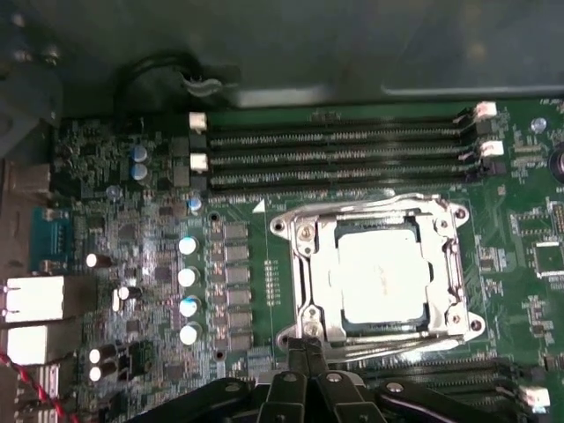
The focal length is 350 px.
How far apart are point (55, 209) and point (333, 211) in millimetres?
137

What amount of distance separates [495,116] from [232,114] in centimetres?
14.4

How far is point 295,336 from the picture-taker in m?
0.165

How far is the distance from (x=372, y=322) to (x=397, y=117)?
10.7cm

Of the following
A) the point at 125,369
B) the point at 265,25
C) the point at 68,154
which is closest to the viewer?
the point at 265,25

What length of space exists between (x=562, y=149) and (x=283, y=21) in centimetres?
16.6

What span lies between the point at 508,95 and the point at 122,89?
19.8cm

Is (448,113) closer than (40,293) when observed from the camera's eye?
No

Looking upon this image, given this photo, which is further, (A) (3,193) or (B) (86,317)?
(B) (86,317)

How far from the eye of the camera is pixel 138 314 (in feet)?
0.545

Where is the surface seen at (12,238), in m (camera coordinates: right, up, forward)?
(-0.116, -0.010, 0.148)

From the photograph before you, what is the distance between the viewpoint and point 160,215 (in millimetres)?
174

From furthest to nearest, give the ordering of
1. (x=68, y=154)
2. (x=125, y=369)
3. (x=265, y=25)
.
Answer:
(x=68, y=154) > (x=125, y=369) > (x=265, y=25)

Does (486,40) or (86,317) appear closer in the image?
(486,40)

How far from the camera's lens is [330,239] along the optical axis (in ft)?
0.554

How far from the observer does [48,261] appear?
0.162 metres

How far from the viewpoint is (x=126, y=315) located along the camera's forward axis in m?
0.166

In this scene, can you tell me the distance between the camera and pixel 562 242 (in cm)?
18.0

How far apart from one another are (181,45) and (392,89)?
105 millimetres

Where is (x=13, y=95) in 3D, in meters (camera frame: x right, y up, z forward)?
(-0.091, 0.041, 0.117)

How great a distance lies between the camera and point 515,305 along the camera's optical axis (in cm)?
17.4

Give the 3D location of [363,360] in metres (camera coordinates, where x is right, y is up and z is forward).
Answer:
(0.039, -0.069, 0.165)

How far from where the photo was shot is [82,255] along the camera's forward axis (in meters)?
0.169
